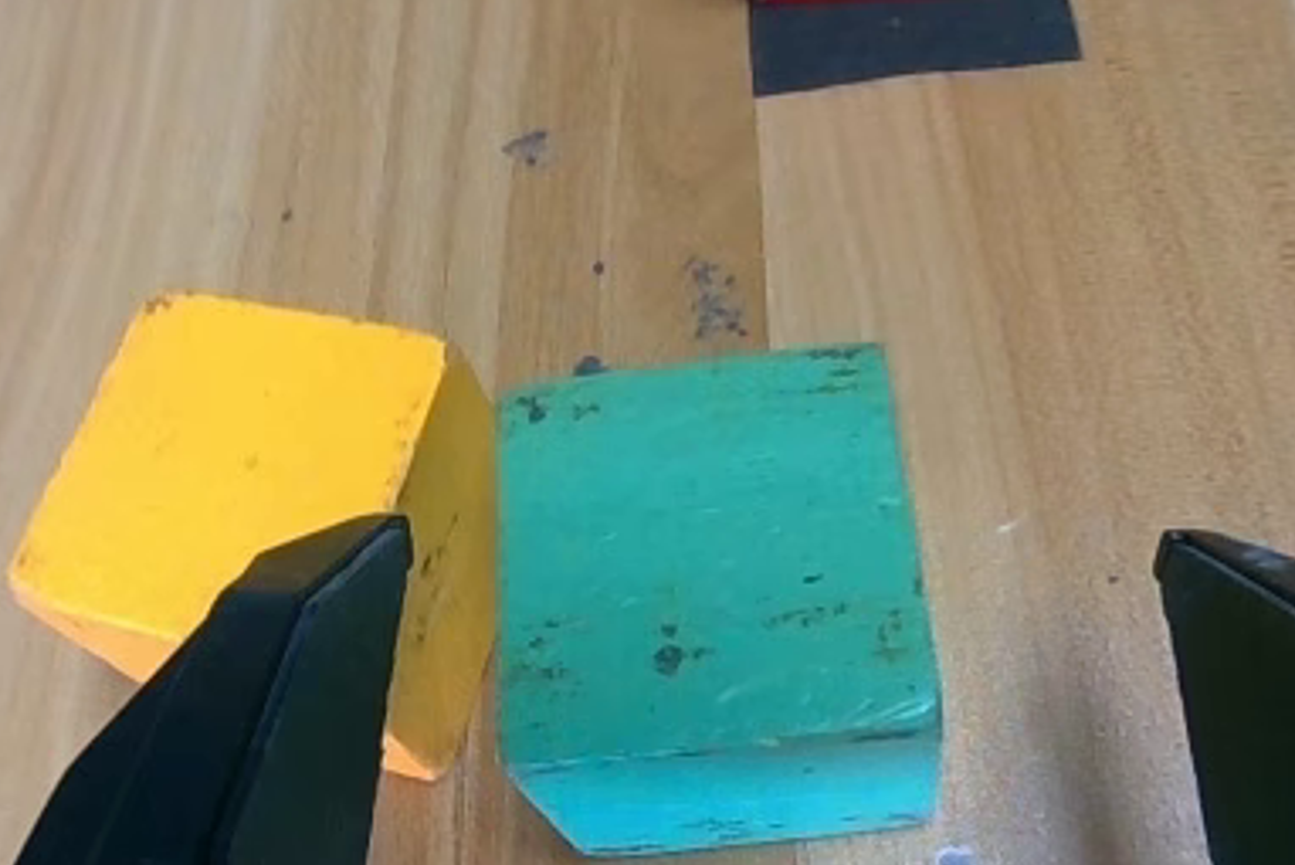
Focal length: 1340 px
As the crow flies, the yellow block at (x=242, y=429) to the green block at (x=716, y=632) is 5.7 cm.
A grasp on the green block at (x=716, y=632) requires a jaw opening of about 4.0 cm.
